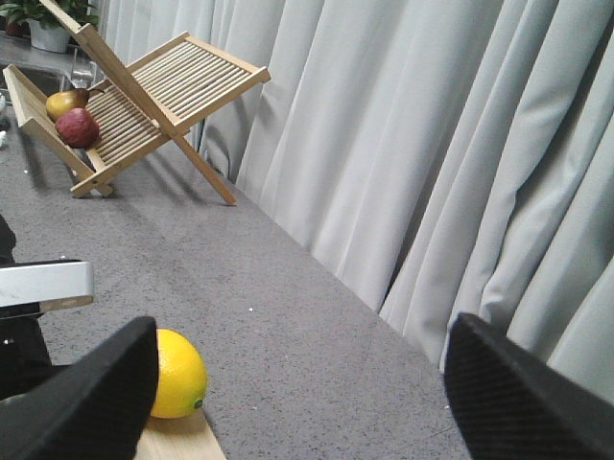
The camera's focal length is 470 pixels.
Work out how much the end effector should move sideways and vertically to point at the lemon. Tell me briefly. The move is 98 millimeters to the left and 180 millimeters down.
What forward advance puts the fingertips level with the lemon? Tell me briefly. 211 millimeters from the fingertips.
